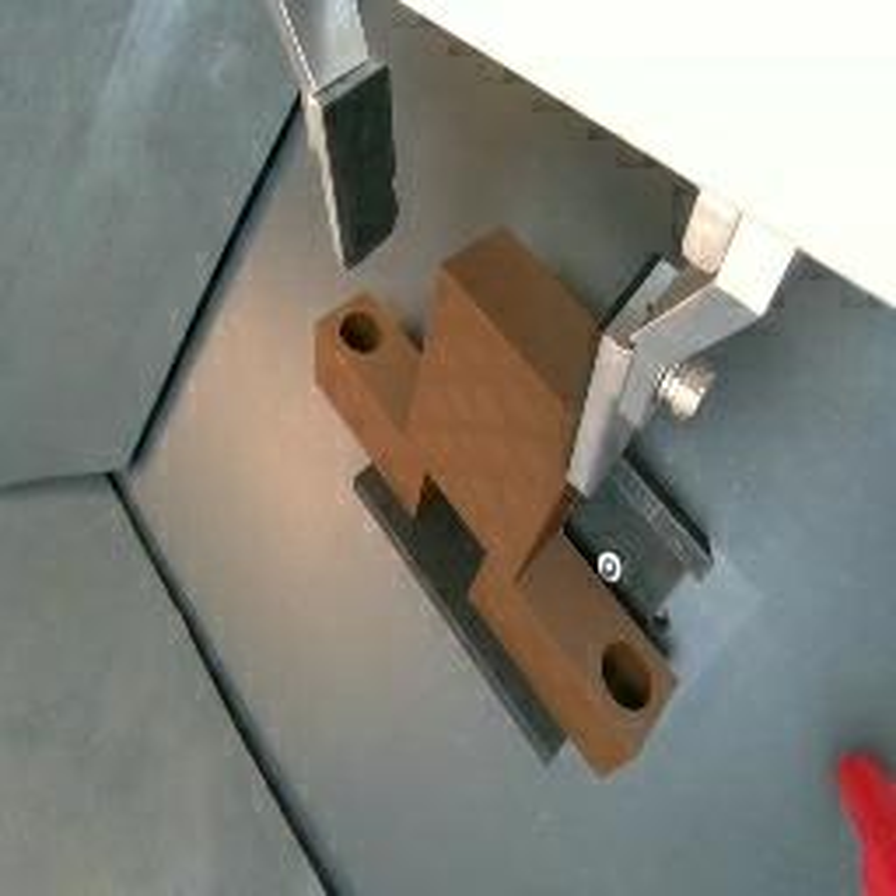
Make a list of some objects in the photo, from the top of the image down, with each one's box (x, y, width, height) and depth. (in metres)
brown block with holes: [410, 231, 188, 343], 0.157 m
brown block with holes: [315, 294, 123, 220], 0.234 m
black metal bracket: [354, 458, 356, 305], 0.226 m
brown block with holes: [472, 532, 204, 242], 0.195 m

